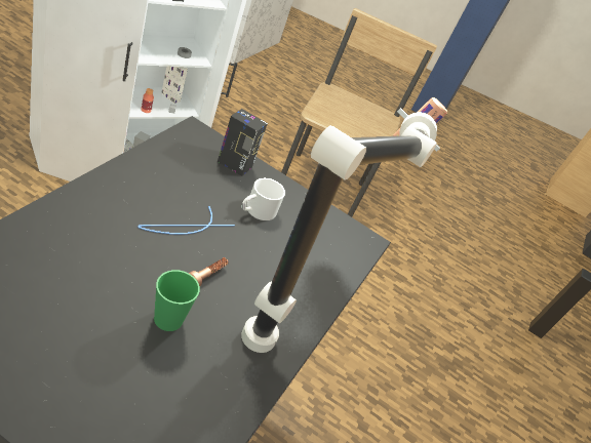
camera depth of point (293, 337) ... 1.31 meters
camera depth of the box at (241, 142) ... 1.60 meters
camera depth of the mug at (263, 204) ... 1.52 meters
camera depth of point (392, 359) ... 2.38 meters
camera depth of point (524, 379) ... 2.53 meters
camera depth of the bolt at (208, 270) ... 1.33 meters
point (263, 304) camera range ... 1.17 meters
